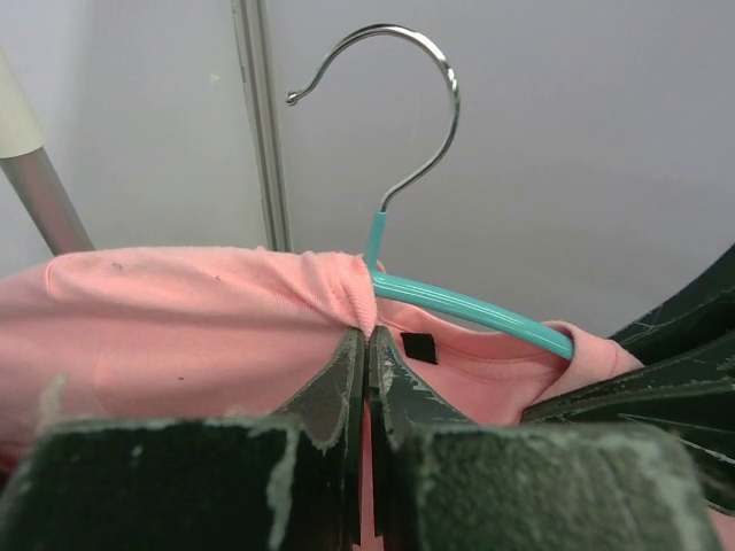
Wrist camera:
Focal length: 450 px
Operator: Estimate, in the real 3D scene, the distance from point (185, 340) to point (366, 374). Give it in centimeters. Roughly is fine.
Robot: approx. 9 centimeters
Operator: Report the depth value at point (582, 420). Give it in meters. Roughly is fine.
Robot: approx. 0.17 meters
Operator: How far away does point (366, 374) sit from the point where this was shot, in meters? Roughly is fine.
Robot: approx. 0.10 meters
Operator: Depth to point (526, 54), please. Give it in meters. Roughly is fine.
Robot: approx. 0.48 meters
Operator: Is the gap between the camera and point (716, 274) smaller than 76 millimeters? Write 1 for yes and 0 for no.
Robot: 0
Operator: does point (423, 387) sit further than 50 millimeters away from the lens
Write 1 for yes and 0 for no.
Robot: 1
